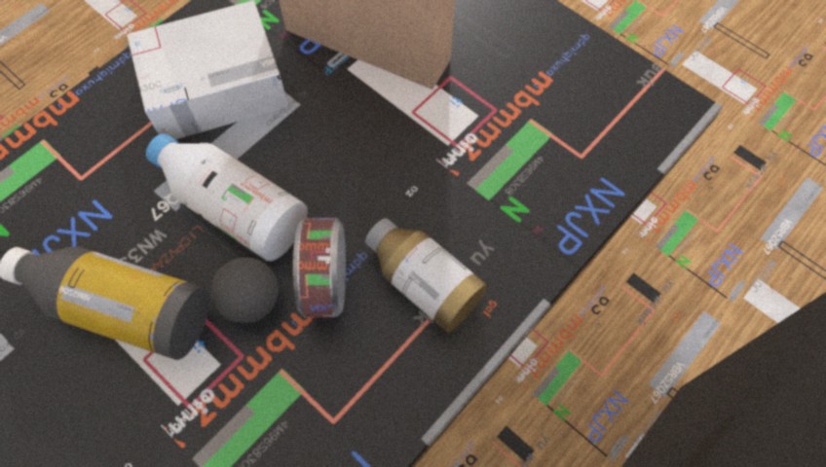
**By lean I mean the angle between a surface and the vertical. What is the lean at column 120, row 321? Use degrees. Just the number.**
48

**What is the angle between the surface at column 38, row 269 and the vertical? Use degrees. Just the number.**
61

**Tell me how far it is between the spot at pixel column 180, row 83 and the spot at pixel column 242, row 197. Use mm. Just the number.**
146

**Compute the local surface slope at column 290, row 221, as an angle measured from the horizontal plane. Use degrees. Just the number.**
90

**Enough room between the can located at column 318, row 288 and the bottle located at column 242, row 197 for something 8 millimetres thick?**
yes

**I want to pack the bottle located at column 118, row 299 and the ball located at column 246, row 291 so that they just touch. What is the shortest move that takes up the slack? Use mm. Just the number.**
4

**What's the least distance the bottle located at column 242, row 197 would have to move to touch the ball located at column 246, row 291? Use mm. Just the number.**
5

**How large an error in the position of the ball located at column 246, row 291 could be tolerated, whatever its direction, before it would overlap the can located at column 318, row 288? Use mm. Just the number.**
21

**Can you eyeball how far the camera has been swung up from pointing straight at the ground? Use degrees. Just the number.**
25

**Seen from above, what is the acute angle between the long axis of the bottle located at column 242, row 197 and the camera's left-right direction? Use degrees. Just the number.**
35

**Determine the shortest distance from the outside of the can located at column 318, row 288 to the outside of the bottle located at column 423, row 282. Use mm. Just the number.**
19

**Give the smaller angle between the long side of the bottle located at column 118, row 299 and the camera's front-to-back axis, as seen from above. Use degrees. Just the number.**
71

